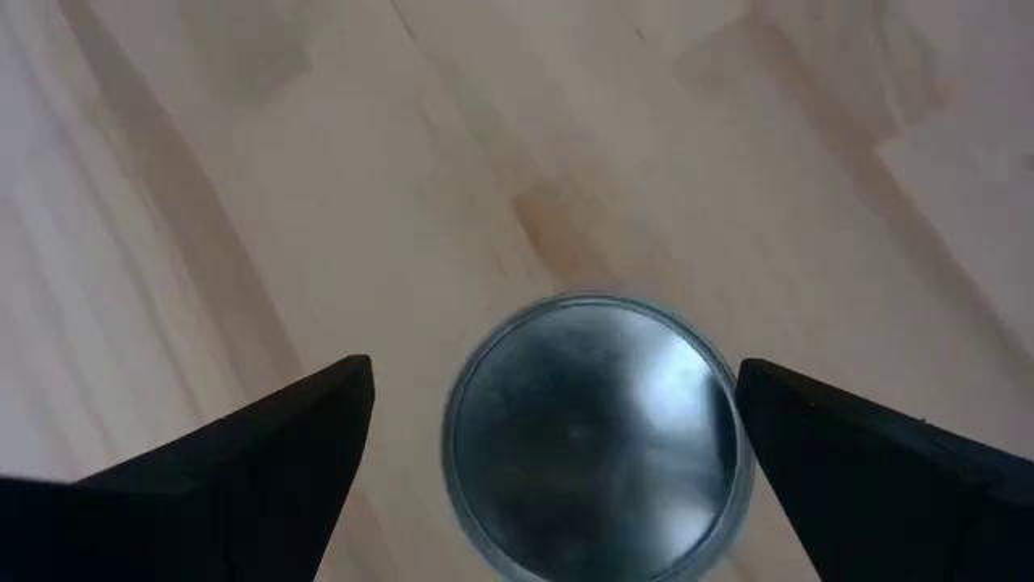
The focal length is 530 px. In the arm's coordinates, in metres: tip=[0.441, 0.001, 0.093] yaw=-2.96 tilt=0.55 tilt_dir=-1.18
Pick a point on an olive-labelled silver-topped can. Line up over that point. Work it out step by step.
Olive-labelled silver-topped can: pixel (566, 421)
Going straight down, the gripper lands at: (570, 388)
Gap right in the image ~ 0.000 m
Gap up in the image ~ -0.007 m
Image right, in the arm's axes = (cos(yaw), sin(yaw)) = (cos(-2.96), sin(-2.96)) = (-0.984, -0.181)
Image up, in the arm's axes = (-sin(yaw), cos(yaw)) = (0.181, -0.984)
Move = gap right * image right + gap up * image up = 0.000 * (-0.984, -0.181) + (-0.007) * (0.181, -0.984) = (-0.001, 0.007) m
New position = tip + move = (0.441, 0.001) + (-0.001, 0.007) = (0.440, 0.008) m
Length of the move = sqrt((-0.001)**2 + 0.007**2) = 0.007 m
Lined up to begin with (within 0.02 m)? 0.007 < 0.02, so yes
